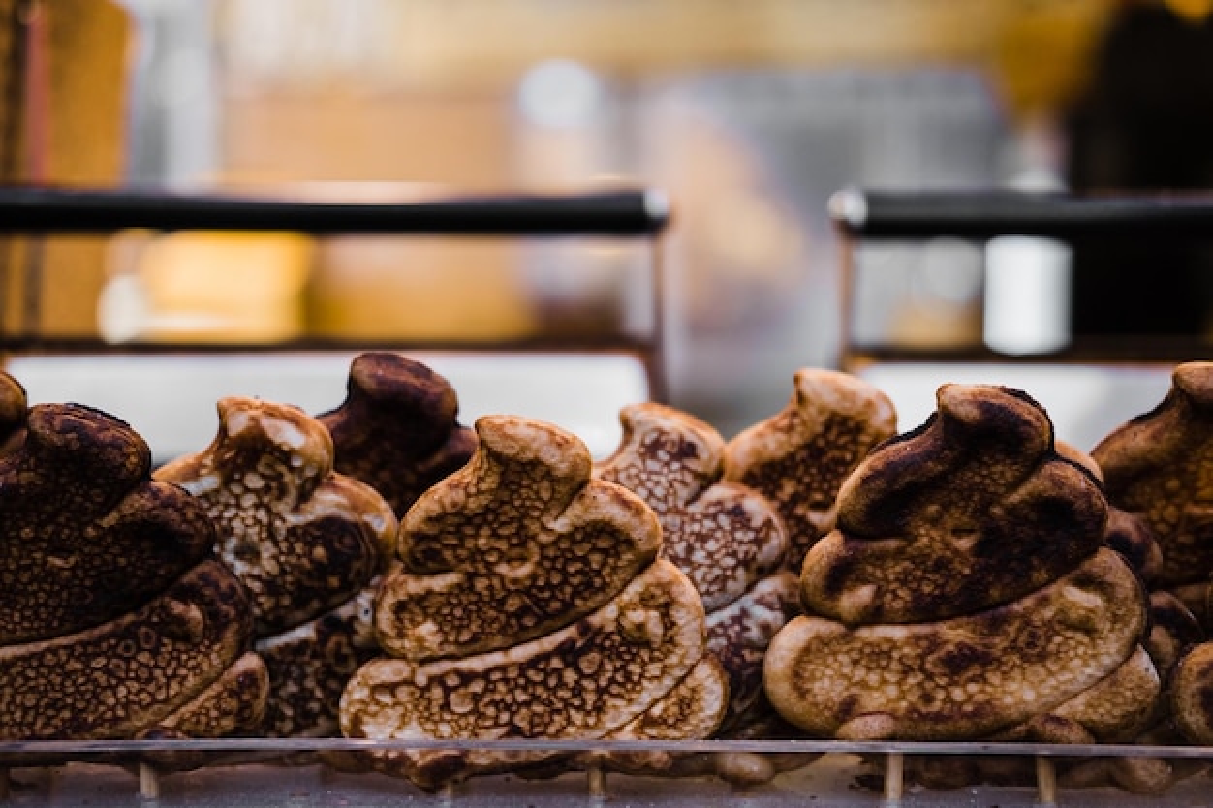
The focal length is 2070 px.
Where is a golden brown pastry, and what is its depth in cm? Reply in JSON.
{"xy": [967, 591], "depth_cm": 52.1}
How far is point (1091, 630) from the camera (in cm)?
51.8
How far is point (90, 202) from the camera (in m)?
0.780
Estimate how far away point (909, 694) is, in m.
0.519
